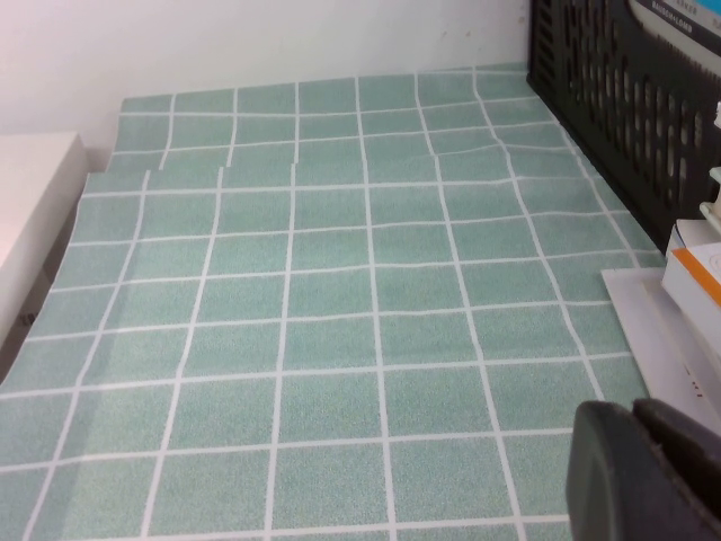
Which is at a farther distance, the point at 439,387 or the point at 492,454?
the point at 439,387

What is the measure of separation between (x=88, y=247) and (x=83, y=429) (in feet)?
0.467

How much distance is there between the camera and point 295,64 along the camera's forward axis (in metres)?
0.563

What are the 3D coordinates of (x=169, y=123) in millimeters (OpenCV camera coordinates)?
(-150, -120, 533)

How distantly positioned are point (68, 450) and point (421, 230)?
0.224 meters

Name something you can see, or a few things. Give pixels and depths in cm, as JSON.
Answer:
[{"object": "white block", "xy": [29, 214], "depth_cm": 45.2}]

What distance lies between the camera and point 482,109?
53.4 cm

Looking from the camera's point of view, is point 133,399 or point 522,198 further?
point 522,198

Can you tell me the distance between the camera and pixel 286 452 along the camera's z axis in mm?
298

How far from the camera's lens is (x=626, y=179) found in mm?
418

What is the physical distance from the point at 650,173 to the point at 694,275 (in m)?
0.126

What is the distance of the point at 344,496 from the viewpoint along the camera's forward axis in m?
0.281

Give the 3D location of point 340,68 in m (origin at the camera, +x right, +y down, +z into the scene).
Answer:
(-0.019, -0.174, 0.569)

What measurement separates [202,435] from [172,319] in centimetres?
8.2

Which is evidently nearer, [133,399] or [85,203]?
[133,399]

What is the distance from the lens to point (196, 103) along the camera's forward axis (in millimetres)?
551

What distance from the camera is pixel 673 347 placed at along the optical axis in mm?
327

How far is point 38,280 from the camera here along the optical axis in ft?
1.490
